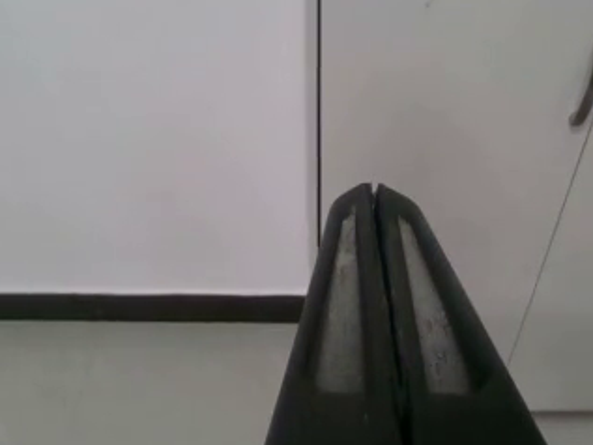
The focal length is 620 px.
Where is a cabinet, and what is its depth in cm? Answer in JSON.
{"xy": [477, 131], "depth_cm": 57.9}
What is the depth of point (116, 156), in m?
0.953
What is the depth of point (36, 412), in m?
1.071
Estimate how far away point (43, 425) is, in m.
1.054
